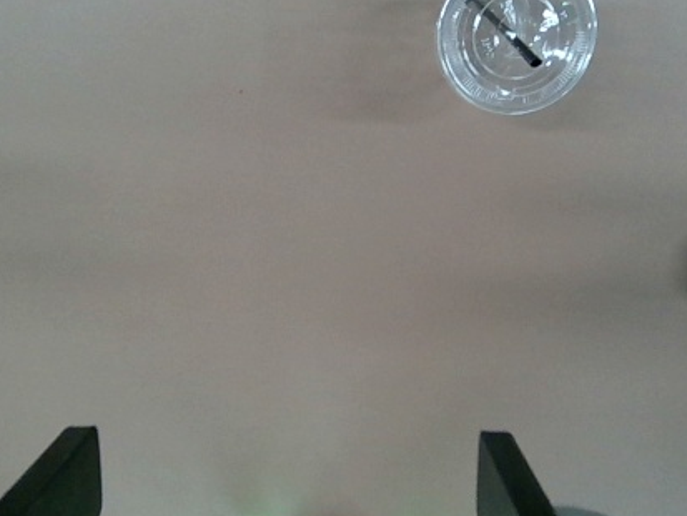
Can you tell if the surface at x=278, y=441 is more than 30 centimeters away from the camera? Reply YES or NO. YES
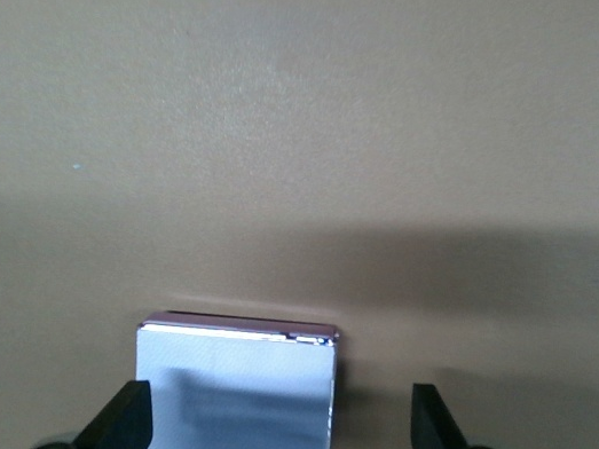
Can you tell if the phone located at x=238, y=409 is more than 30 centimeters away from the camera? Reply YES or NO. NO
